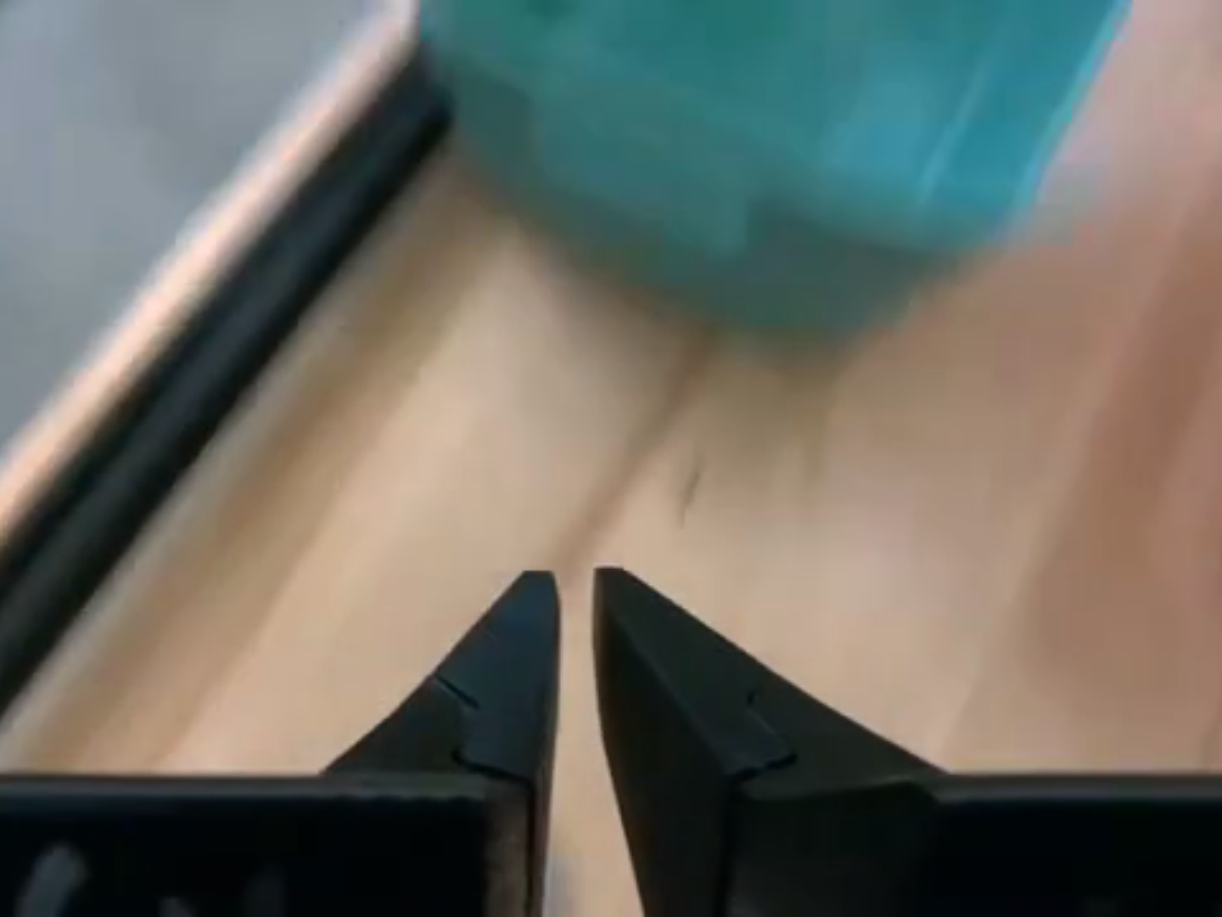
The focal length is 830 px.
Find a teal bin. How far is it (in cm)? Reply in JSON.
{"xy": [782, 151], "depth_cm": 13.6}
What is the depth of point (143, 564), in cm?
20.0
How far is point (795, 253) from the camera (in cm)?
15.3
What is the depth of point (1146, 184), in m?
0.22
